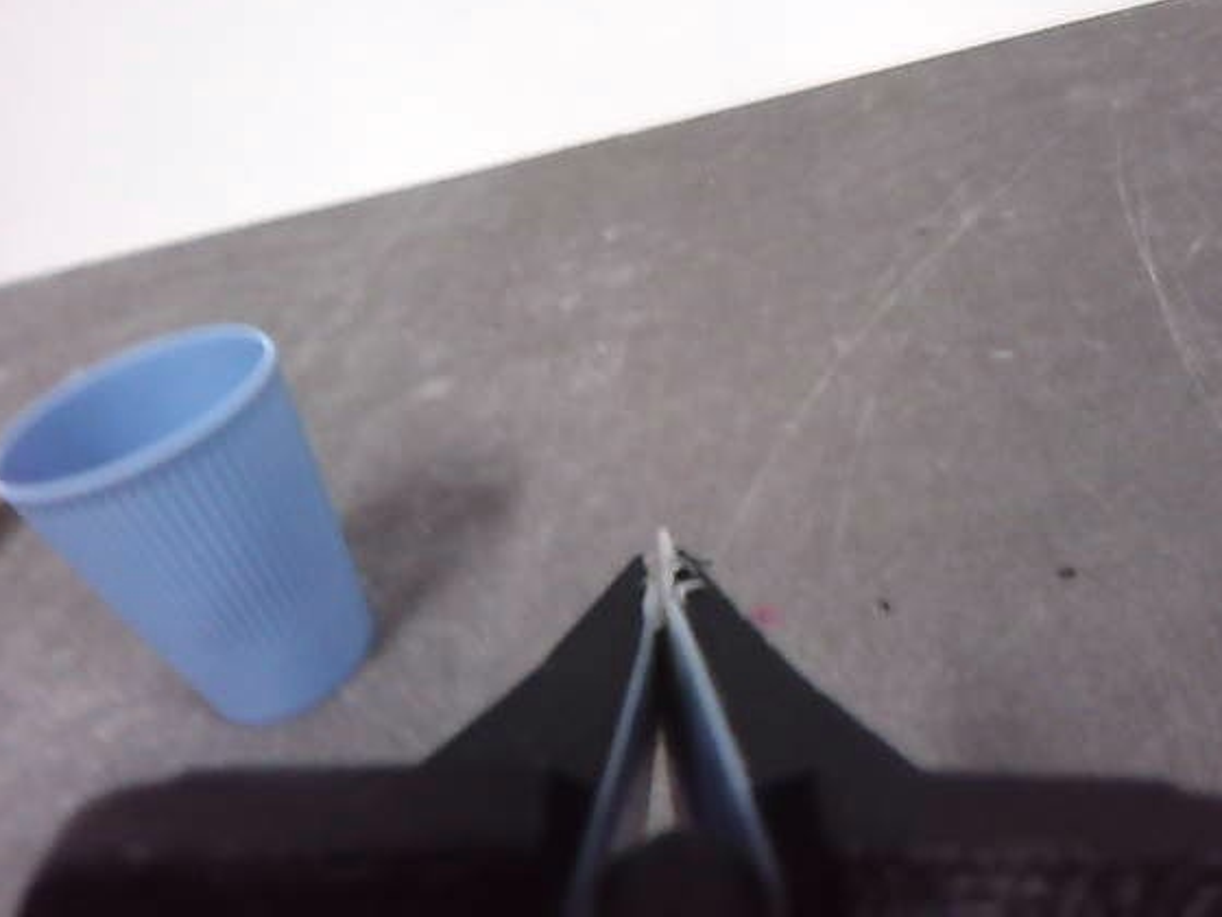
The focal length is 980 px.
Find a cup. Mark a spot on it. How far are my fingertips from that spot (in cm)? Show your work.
Where the fingertips would meet: at (662, 579), depth ≈ 13.4 cm
Cup: at (195, 520), depth ≈ 27.0 cm
Forward = object depth - fingertip depth = 27.0 - 13.4 = 13.6 cm
Right of the fingertips ≈ -12.8 cm
Down from the fingertips ≈ 1.0 cm
Distance = √(forward² + right² + down²) = √(13.6² + (-12.8)² + 1.0²) = 18.7 cm
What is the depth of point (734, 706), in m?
0.09
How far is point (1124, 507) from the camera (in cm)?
29.9
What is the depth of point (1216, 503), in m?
0.29
